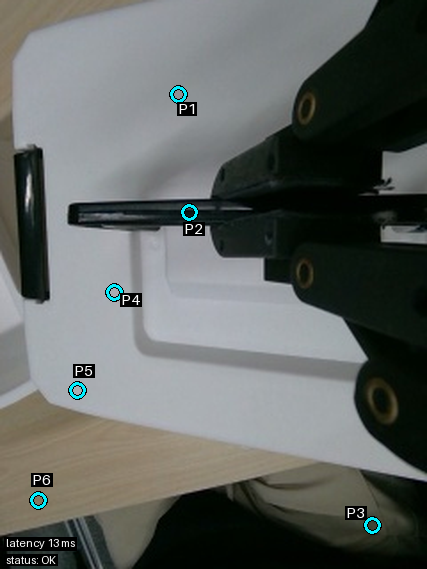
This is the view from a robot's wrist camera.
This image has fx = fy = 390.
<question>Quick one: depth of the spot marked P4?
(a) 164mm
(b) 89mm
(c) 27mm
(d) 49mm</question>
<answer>a</answer>
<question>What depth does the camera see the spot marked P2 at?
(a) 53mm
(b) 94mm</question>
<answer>b</answer>
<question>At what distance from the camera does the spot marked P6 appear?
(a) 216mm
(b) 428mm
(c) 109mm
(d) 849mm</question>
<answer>b</answer>
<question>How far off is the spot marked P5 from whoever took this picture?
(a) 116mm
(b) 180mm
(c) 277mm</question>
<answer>b</answer>
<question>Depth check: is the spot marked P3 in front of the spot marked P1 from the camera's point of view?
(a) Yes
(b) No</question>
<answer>b</answer>
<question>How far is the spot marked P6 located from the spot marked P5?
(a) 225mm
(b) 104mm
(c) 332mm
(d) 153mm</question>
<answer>c</answer>
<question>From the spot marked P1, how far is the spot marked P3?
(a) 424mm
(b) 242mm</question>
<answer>a</answer>
